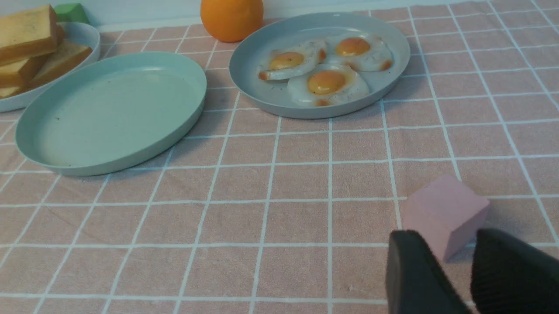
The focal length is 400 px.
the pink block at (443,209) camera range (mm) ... 237
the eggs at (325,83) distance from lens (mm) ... 387
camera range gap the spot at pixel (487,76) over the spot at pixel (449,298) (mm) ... 305
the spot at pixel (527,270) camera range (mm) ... 89
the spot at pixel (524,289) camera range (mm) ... 87
